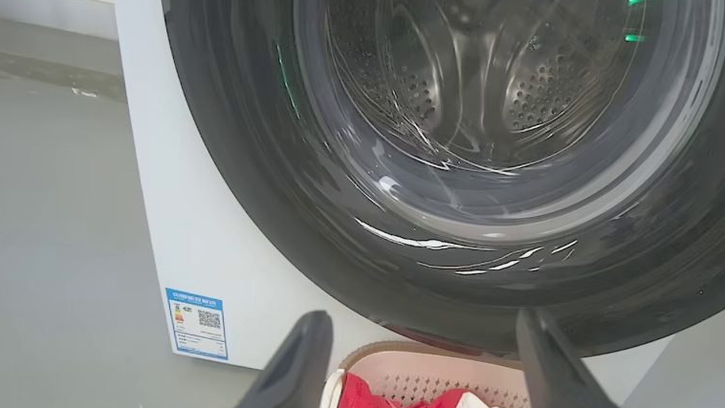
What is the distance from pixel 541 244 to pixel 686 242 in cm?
12.2

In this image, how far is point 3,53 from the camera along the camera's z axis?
4.429 feet

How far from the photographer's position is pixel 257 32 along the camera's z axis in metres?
0.409

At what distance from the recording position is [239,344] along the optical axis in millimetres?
612

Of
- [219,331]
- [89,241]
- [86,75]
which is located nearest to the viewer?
[219,331]

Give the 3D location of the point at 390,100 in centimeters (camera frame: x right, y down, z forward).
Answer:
(2.9, -9.7, 46.6)

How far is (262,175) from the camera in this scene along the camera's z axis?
441 millimetres

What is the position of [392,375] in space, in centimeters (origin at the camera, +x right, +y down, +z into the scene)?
(3.7, 21.1, 54.6)

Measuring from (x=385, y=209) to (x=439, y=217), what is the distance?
0.179 feet

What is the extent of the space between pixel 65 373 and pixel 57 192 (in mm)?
480

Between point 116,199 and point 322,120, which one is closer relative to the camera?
point 322,120

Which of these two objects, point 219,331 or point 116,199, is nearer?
point 219,331

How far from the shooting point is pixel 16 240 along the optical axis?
2.809 feet

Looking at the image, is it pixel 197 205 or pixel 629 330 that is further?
pixel 197 205

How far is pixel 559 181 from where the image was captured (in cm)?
44.0

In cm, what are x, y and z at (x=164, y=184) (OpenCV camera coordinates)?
(-20.0, -1.7, 51.1)

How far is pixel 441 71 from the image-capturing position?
449 mm

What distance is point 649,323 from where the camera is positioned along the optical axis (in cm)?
33.0

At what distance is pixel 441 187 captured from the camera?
0.471 meters

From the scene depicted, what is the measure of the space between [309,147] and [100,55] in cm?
121.3

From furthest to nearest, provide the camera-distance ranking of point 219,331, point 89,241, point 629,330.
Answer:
point 89,241, point 219,331, point 629,330

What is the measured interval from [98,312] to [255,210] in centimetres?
43.5

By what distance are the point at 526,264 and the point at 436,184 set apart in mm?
121
